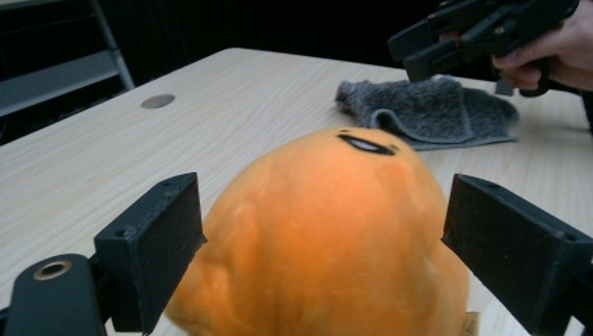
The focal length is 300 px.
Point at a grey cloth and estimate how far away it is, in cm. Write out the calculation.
Pixel: (441, 115)
Endpoints: (355, 117), (515, 110)
Size in the image = sqrt((515 - 355)**2 + (117 - 110)**2) = 160 px
True size ~ 18.2 cm
Distance = focal length * true size / size in the image = 300 * 18.2 / 160 = 34.1 cm
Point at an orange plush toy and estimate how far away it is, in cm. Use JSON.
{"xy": [323, 261], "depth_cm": 8.8}
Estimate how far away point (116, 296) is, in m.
0.065
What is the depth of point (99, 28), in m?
1.708
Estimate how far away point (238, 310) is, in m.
0.111
